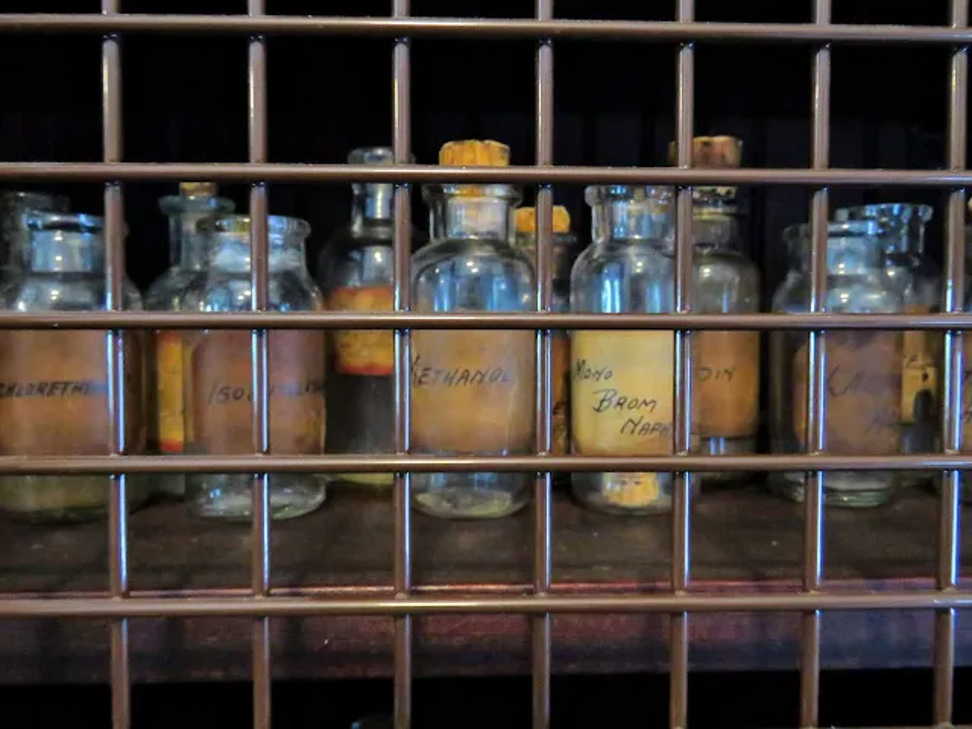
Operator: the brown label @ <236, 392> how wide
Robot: The span of the brown label @ <236, 392> from edge to edge is 56 millimeters.
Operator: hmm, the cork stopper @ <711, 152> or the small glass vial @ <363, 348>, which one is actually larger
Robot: Comparing the real dimensions of the cork stopper @ <711, 152> and the small glass vial @ <363, 348>, the bigger is the small glass vial.
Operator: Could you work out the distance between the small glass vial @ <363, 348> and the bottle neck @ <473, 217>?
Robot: The actual distance between the small glass vial @ <363, 348> and the bottle neck @ <473, 217> is close to 75 millimeters.
